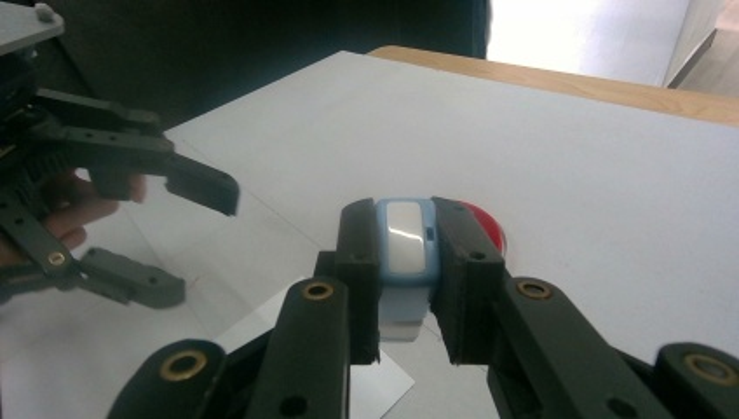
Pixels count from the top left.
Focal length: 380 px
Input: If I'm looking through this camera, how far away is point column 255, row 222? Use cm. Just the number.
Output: 31.1
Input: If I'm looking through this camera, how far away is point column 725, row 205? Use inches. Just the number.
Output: 9.5
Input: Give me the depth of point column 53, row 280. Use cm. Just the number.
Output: 15.0
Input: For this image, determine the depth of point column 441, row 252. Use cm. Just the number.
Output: 8.5
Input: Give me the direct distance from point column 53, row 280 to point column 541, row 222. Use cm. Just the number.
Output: 26.7
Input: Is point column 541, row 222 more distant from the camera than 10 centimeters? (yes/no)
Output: Yes.
